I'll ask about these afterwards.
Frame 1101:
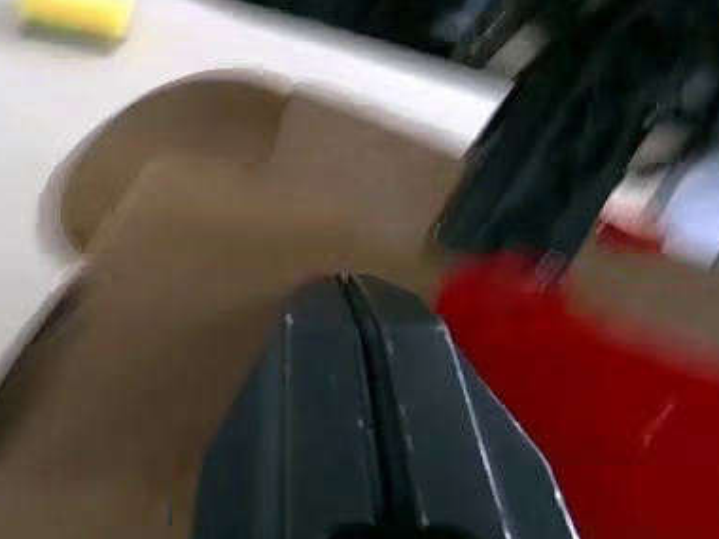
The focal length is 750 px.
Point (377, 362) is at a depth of 7.0 centimetres.
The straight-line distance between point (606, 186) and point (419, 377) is 10.6 centimetres.
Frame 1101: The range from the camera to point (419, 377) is 6.8 centimetres.
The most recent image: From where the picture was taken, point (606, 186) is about 16.0 centimetres away.
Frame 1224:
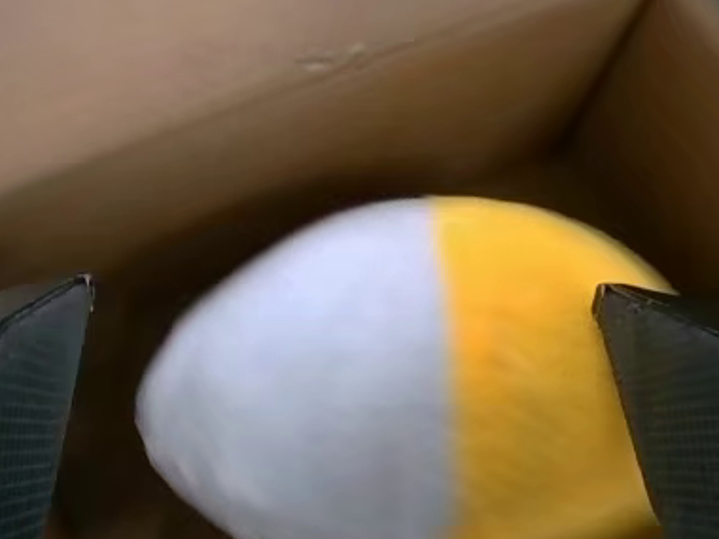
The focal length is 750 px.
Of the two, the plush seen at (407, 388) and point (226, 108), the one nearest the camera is the plush seen at (407, 388).
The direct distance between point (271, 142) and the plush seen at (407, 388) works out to 5.8 centimetres.
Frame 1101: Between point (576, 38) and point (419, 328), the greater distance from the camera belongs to point (576, 38).
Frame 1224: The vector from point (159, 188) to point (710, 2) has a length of 11.1 centimetres.
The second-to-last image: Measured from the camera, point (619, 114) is 15.9 centimetres away.
